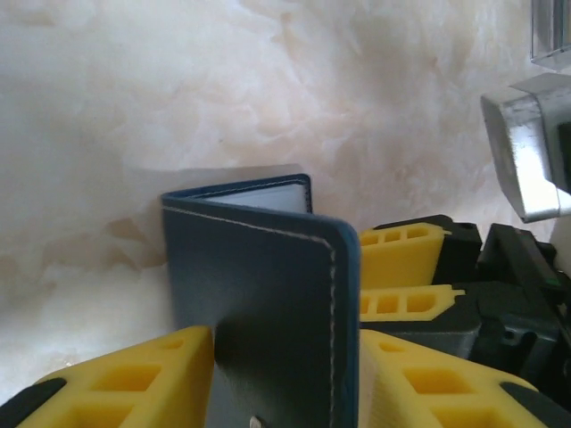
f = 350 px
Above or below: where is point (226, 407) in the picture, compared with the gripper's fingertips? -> below
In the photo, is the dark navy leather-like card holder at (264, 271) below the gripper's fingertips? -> no
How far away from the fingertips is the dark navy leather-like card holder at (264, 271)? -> approx 27 millimeters
